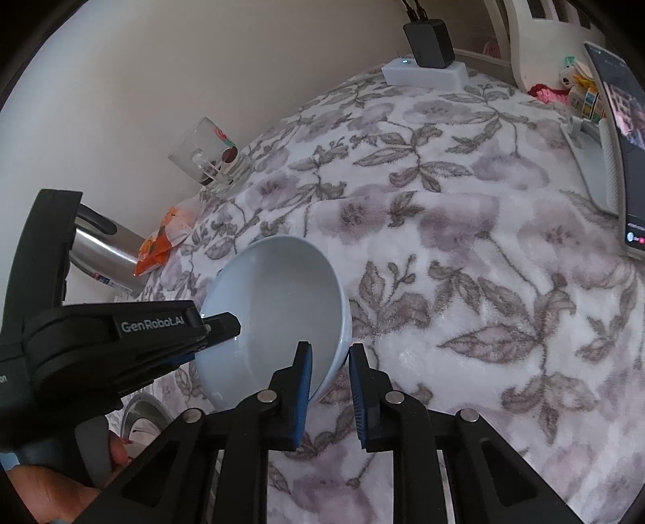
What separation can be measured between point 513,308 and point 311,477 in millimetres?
171

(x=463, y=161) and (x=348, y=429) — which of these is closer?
(x=348, y=429)

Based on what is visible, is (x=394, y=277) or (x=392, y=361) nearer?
(x=392, y=361)

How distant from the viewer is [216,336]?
14.4cm

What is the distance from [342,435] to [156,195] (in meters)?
0.563

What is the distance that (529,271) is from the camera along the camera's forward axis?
0.378 feet

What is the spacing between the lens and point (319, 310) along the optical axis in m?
0.147

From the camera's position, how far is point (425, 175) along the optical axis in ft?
0.585

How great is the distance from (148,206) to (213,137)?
30.4 centimetres

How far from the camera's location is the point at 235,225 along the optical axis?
0.285 metres

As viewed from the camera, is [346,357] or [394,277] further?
[394,277]

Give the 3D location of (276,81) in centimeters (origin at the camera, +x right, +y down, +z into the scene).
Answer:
(-9.0, -36.5, 32.8)

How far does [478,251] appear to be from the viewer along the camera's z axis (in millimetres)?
137

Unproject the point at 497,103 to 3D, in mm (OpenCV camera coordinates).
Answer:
(186, -196, 166)

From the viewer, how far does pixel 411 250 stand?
163 millimetres

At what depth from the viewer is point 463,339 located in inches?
4.92
